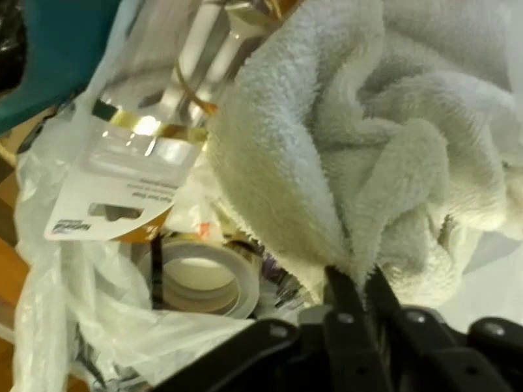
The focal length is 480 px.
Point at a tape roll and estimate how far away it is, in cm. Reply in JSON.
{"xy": [211, 271], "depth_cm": 30.2}
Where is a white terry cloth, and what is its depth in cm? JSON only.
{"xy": [364, 148], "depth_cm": 16.2}
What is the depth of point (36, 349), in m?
0.25
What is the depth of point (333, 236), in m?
0.16
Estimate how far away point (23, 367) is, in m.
0.25
